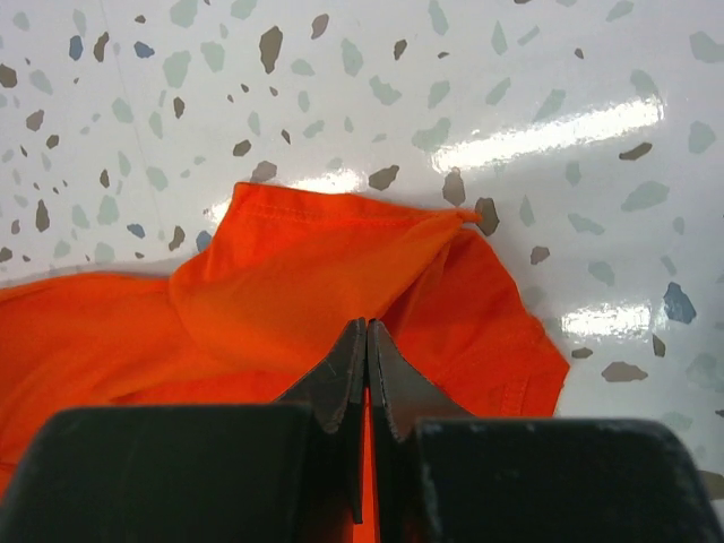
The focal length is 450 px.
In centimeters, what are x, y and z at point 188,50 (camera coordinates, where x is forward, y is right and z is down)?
(27.0, -11.2, -14.0)

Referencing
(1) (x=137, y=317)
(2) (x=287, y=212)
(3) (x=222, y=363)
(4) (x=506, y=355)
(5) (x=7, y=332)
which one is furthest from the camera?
(5) (x=7, y=332)

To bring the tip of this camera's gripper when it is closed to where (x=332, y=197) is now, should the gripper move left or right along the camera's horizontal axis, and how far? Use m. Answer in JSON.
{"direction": "left", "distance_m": 0.021}

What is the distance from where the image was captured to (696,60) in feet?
0.641

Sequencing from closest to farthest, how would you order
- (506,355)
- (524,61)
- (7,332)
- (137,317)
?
(524,61) → (506,355) → (137,317) → (7,332)

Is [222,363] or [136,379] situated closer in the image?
[222,363]

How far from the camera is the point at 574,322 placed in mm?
234

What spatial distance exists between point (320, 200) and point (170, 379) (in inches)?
6.47

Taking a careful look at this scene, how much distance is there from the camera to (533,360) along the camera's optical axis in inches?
9.39

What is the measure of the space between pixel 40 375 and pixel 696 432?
0.440 metres

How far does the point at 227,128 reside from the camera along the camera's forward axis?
0.273 metres

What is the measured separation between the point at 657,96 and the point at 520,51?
0.066 metres

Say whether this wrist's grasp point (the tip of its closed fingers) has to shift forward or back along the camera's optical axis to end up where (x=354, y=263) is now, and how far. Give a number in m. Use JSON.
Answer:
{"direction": "forward", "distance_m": 0.094}

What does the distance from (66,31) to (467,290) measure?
31.4cm

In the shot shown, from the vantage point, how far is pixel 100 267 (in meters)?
0.330

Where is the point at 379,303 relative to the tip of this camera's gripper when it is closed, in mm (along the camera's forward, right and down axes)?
(80, 6, -5)

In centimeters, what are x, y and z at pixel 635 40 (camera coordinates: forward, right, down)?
(20.0, 12.0, -10.9)

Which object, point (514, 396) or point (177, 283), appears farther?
point (177, 283)

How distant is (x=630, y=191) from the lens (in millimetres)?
214

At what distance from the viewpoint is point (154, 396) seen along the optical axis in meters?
0.316

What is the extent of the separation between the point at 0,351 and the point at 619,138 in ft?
1.485

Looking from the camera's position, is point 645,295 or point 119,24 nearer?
point 645,295

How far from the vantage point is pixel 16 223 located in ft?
1.139

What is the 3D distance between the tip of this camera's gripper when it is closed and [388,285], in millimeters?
82

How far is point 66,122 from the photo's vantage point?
311mm

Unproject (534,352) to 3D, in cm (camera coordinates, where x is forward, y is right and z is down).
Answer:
(23.7, 8.7, 3.9)

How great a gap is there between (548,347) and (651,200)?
3.46 inches
